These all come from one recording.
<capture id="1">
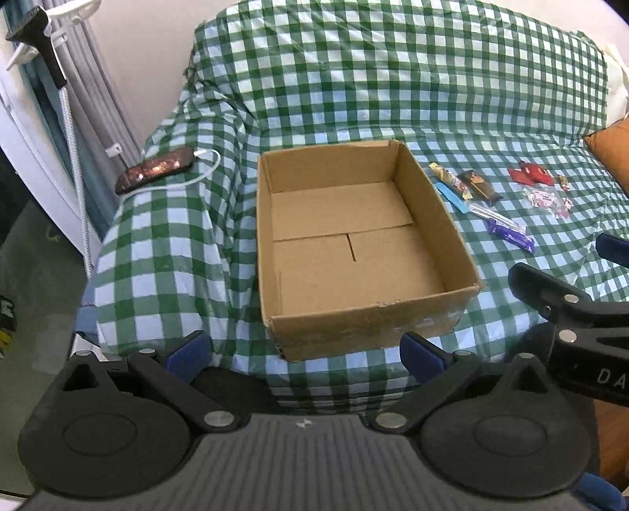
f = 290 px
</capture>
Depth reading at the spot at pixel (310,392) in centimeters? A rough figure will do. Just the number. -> 43
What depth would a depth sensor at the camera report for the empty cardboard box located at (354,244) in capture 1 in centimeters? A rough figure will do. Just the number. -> 51
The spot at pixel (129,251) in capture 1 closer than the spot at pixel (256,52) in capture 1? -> yes
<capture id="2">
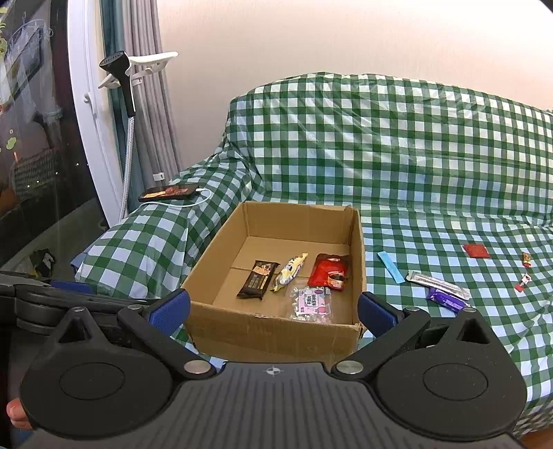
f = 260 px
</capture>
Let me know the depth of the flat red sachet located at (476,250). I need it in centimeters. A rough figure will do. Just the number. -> 56
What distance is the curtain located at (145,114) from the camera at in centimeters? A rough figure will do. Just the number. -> 83
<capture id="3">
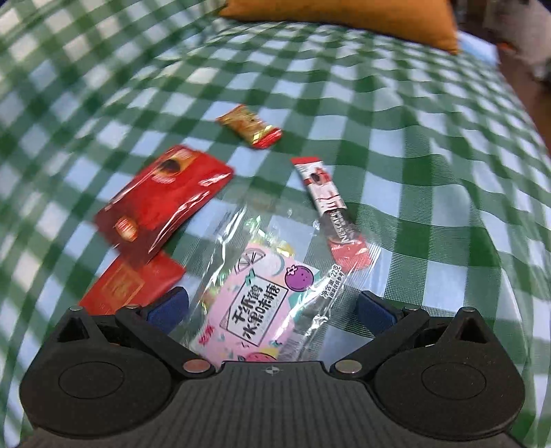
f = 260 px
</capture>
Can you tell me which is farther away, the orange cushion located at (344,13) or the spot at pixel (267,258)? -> orange cushion located at (344,13)
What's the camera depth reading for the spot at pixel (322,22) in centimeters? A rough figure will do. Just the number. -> 39
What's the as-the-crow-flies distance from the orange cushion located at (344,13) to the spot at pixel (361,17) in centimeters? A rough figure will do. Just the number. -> 3
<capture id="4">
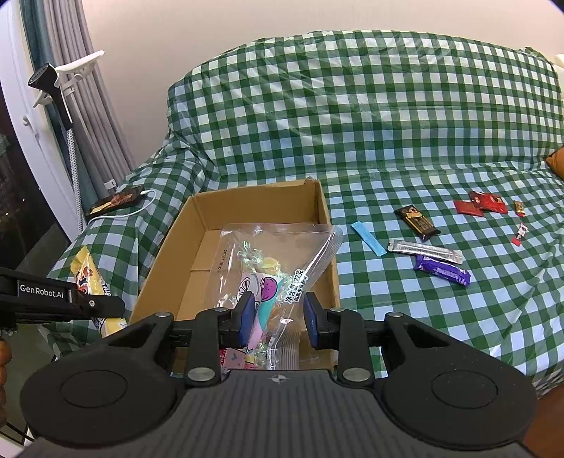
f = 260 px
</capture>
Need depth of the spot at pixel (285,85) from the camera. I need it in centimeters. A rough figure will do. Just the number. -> 67
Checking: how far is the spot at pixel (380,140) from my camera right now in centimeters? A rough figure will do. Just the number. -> 70
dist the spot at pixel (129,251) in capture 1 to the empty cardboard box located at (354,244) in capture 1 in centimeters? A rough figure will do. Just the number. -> 36
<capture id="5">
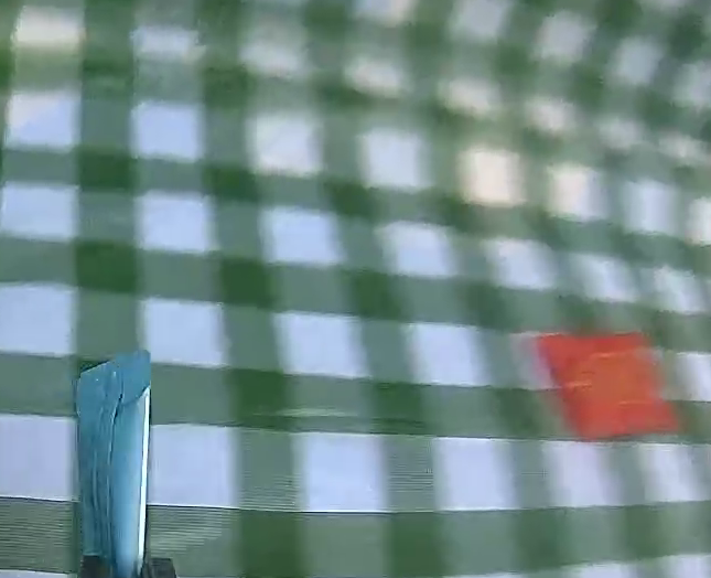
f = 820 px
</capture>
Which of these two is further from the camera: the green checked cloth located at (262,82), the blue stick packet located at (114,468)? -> green checked cloth
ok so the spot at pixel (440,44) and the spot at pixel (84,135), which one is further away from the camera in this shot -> spot at pixel (440,44)
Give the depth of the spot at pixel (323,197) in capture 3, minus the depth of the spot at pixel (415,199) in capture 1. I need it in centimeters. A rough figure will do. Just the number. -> -35
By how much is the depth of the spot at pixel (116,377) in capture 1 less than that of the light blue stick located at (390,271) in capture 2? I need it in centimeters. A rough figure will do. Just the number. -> 48
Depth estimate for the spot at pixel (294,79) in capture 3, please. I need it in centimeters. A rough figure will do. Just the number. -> 24
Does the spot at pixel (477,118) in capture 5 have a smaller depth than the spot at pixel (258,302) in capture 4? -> no
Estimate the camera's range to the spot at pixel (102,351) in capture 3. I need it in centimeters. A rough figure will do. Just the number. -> 5
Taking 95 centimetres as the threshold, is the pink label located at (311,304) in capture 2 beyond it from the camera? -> no
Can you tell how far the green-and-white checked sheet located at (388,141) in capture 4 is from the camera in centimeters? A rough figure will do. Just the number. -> 69
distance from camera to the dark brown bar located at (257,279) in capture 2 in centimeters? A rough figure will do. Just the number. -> 52
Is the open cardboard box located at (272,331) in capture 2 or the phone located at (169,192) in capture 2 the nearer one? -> open cardboard box
